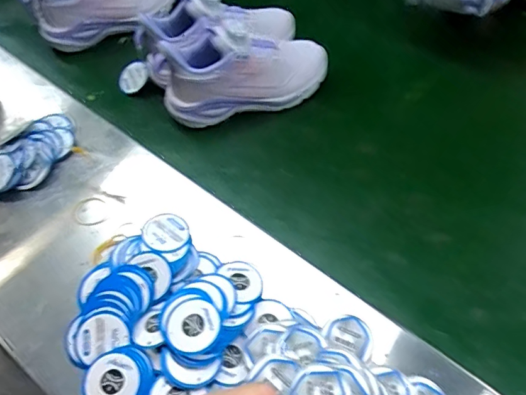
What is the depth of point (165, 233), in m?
0.443
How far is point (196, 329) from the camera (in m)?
0.380
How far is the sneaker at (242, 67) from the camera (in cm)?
55.8
